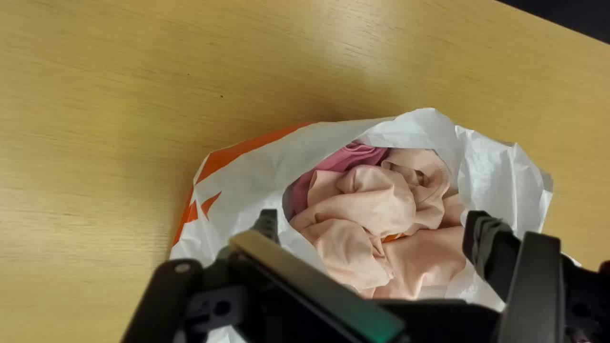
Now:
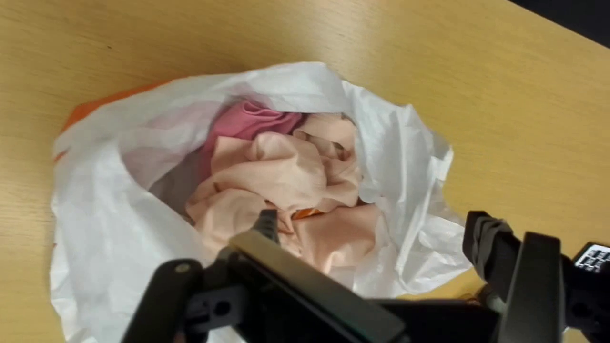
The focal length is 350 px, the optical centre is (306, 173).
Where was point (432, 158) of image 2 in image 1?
[543, 192]
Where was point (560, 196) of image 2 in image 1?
out of view
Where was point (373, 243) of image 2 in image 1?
[462, 264]
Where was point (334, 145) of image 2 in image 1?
[416, 172]
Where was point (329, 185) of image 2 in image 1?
[417, 211]
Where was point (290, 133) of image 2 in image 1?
[379, 164]
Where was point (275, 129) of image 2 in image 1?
[366, 161]
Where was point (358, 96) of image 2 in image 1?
[469, 138]
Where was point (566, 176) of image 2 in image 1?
out of view
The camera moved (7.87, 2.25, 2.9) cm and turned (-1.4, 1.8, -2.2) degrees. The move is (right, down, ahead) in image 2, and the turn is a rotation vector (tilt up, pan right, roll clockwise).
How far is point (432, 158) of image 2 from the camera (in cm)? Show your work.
In image 1: (543, 192)
Lens distortion: small
With the camera's turn undone = (543, 192) rotated by (1.4, -1.8, 2.2) degrees = (526, 192)
Disparity in x = 526 - 432 = 94 px
Pixels from centre = 526 - 306 = 220 px
Depth = (focal length * move right - pixels from centre * move ahead) / disparity = (350 * 7.87 - 220 * 2.9) / 94 = (2754.5 - 638) / 94 = 2116.5 / 94 = 22.5 cm
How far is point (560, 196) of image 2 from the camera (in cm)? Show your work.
In image 1: out of view, so can't triangulate
Estimated depth ~ 58.3 cm
